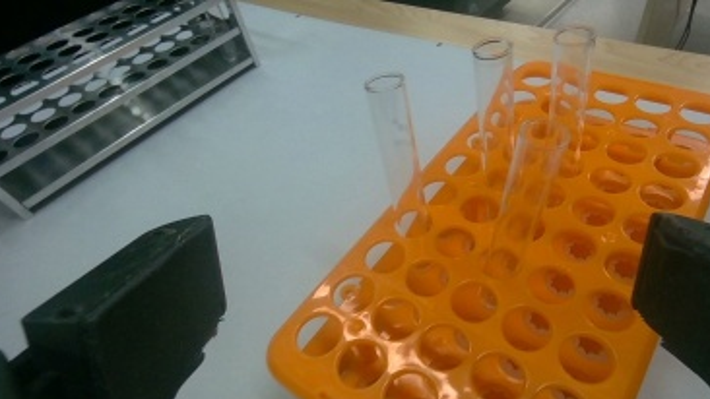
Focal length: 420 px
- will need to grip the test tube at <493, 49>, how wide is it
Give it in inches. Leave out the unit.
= 0.6
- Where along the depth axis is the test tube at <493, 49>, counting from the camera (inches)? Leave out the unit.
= 6.3
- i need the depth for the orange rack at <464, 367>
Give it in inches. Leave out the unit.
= 6.0
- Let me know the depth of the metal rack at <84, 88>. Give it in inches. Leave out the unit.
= 13.1
